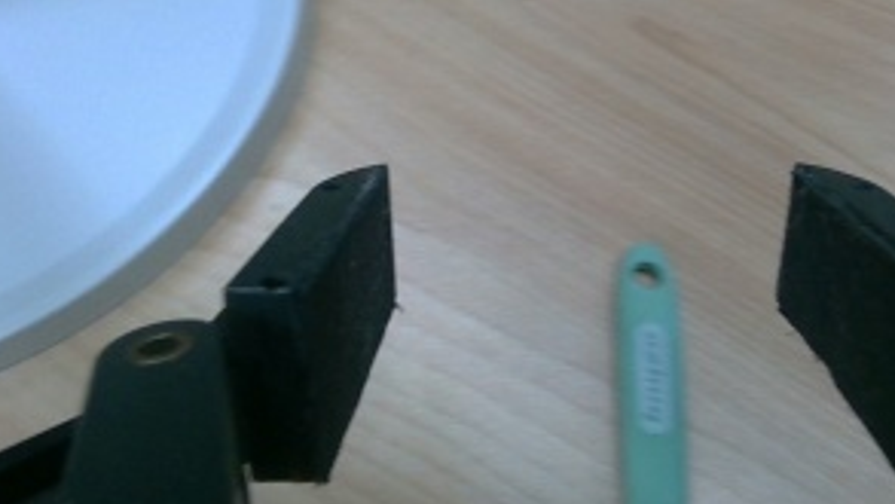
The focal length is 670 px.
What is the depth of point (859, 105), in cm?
19.6
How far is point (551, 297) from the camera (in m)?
0.17
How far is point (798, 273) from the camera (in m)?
0.10
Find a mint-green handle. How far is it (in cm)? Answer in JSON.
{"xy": [649, 334], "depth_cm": 15.7}
